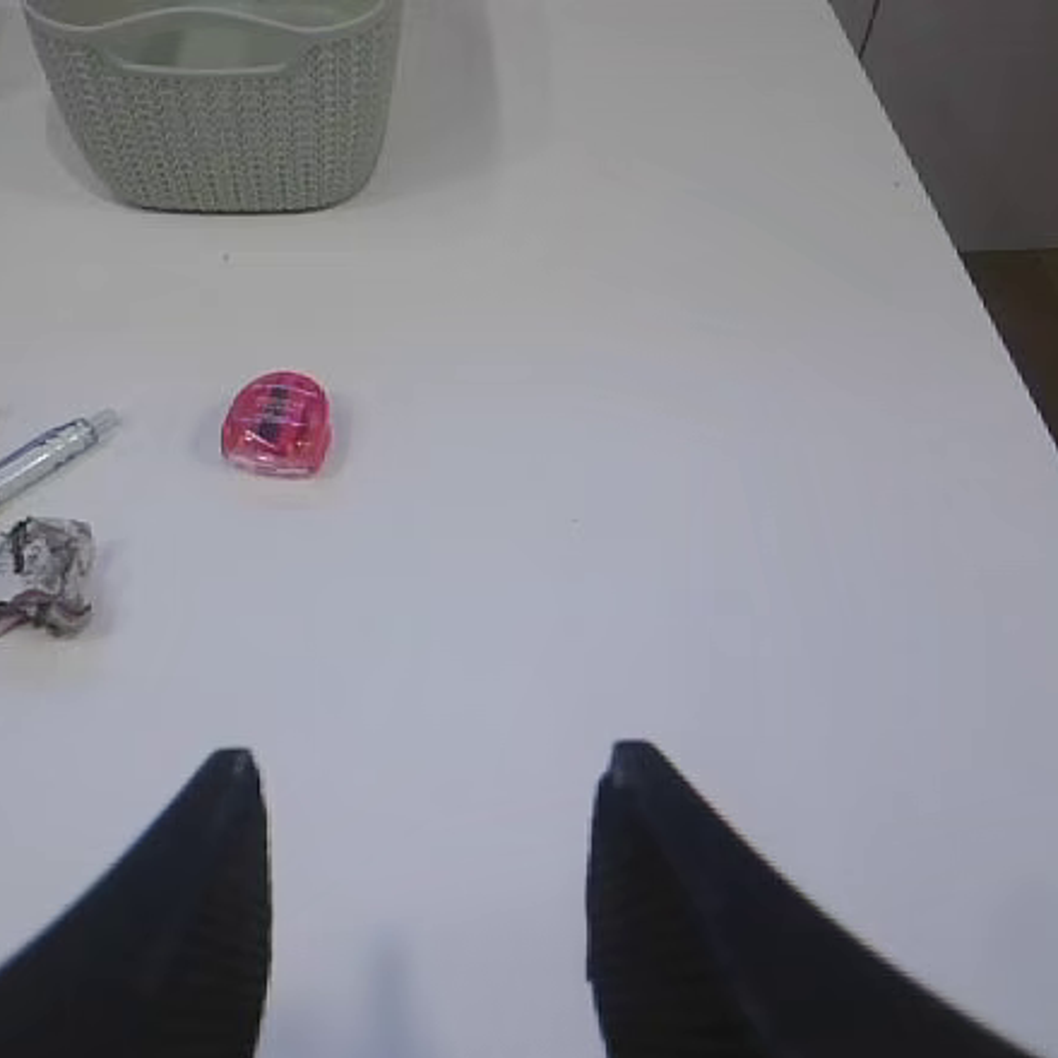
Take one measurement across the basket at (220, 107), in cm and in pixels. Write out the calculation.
Real size: about 13.4 cm
Edge pixels: (61, 107), (388, 107)
Size in pixels = 388 - 61 = 327 px
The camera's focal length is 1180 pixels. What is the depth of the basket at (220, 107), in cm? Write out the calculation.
Distance from the camera = focal length * real size / size in pixels = 1180 * 13.4 / 327 = 48.4 cm
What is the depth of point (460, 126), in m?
0.576
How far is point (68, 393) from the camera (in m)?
0.459
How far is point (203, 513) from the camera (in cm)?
42.2
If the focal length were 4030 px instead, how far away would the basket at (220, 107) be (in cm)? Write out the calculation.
Distance from the camera = focal length * real size / size in pixels = 4030 * 13.4 / 327 = 165.1 cm
